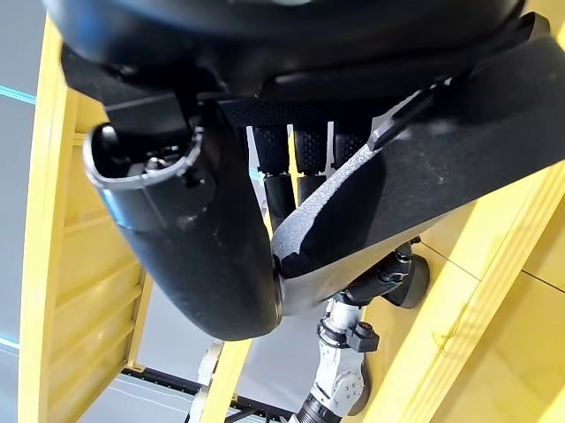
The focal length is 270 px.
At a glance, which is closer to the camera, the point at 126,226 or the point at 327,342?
the point at 126,226

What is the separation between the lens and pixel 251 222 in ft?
0.248

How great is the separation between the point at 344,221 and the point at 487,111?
0.046m

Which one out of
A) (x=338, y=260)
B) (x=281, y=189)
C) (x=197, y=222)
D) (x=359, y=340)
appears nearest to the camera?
(x=197, y=222)

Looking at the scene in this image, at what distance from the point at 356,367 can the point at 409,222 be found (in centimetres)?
40.5

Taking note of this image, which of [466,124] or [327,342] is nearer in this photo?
[466,124]

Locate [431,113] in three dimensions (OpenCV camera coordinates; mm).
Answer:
(40, -28, 70)

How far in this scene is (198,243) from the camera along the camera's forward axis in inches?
2.68

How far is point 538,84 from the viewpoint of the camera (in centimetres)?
6.4

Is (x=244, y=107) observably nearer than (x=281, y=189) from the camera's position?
Yes

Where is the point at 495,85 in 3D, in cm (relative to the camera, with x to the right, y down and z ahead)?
(5.3, -3.4, 6.5)

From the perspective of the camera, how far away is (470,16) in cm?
4.6

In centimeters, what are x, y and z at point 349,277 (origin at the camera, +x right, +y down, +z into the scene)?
(2.6, 2.1, 10.0)

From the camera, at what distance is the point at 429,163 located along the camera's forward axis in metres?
0.073

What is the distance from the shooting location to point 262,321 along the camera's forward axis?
0.313 ft

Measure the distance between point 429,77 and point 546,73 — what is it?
3.6 cm

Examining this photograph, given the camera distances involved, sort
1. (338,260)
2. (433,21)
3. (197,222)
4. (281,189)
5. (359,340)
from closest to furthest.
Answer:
1. (433,21)
2. (197,222)
3. (338,260)
4. (281,189)
5. (359,340)

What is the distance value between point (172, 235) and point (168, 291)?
0.024 m

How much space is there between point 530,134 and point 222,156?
77 millimetres

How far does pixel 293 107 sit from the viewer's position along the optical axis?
90 mm

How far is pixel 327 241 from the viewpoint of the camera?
8.6 centimetres

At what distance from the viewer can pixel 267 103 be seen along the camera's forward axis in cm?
8.7

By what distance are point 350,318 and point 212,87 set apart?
0.402m
